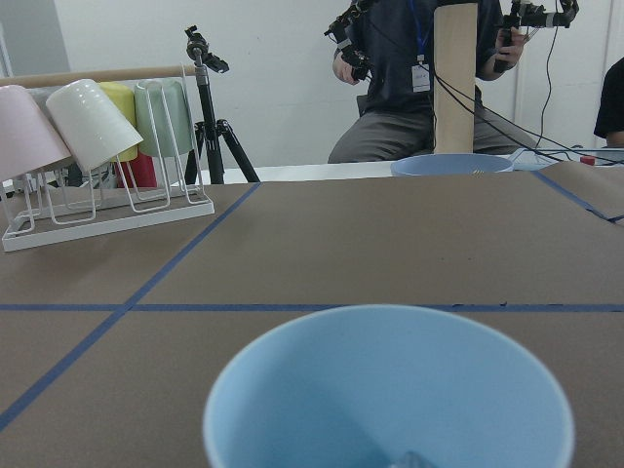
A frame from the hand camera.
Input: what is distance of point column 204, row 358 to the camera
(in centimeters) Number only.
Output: 26.7
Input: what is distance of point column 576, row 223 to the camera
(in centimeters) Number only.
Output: 42.8
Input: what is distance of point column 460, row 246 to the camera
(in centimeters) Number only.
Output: 39.8
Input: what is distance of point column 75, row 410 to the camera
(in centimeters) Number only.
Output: 23.1
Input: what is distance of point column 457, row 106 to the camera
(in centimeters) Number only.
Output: 116.8
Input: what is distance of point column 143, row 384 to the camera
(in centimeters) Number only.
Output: 24.7
